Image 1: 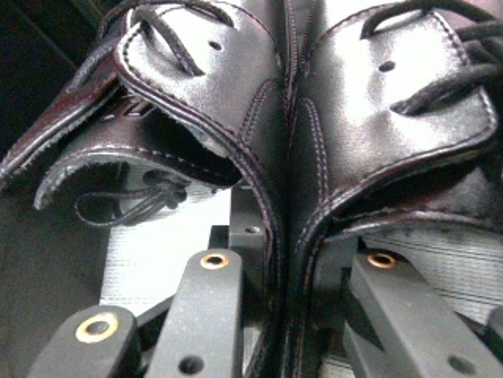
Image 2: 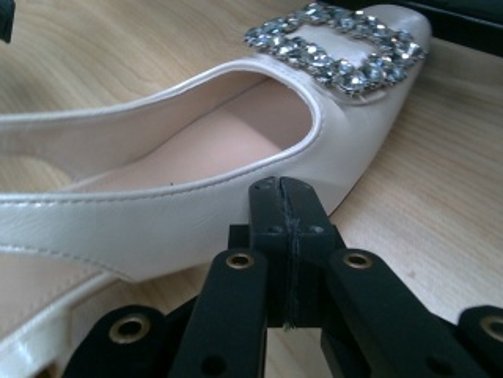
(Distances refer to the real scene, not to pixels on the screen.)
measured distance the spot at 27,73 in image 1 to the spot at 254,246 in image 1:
1.237 metres
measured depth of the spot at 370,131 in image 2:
0.116 metres
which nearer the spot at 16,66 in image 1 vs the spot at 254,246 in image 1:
the spot at 254,246 in image 1
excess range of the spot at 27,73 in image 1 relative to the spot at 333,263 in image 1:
0.961 metres
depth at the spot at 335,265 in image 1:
0.081 metres
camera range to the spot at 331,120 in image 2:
0.102 metres
